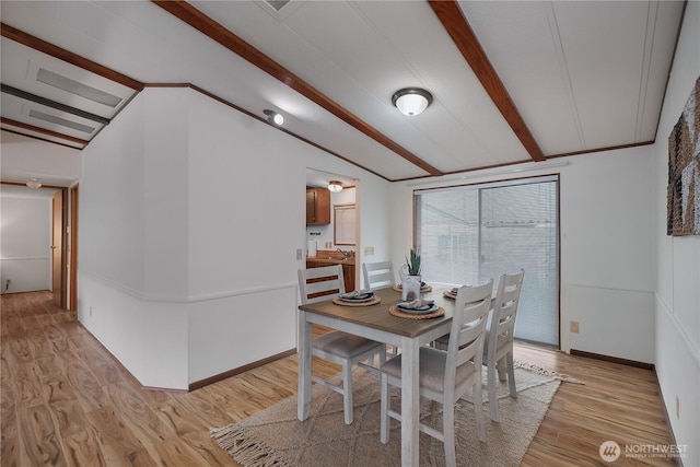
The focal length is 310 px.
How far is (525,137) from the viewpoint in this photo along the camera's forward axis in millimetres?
2799

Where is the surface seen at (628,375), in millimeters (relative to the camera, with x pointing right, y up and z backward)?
(2441, -1247, -2744)

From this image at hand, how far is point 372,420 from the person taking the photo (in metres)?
2.10

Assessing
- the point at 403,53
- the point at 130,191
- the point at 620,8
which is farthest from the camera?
the point at 130,191

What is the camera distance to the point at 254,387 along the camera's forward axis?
2580mm

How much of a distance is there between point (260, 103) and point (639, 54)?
2586 millimetres

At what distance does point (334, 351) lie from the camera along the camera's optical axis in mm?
2080

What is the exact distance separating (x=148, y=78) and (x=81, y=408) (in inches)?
97.8

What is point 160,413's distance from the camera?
218 centimetres

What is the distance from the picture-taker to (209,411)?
7.29 ft

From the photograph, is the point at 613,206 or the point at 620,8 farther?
the point at 613,206

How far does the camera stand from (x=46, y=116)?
3219mm

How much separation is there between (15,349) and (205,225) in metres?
2.78

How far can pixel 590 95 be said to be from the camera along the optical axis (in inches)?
87.6

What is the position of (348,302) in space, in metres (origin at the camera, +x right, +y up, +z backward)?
(-0.01, -0.46, -2.11)

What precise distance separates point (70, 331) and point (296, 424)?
3.67 meters

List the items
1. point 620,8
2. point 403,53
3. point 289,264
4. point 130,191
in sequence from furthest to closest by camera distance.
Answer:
point 289,264 > point 130,191 > point 403,53 > point 620,8

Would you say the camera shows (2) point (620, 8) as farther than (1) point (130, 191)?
No

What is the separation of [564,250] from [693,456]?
2219 mm

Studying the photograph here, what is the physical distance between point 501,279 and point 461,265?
7.02ft

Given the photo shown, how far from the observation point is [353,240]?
18.4 ft

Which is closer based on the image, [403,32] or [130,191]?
[403,32]

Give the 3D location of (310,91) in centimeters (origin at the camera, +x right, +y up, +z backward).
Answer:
(-30, 108, -238)
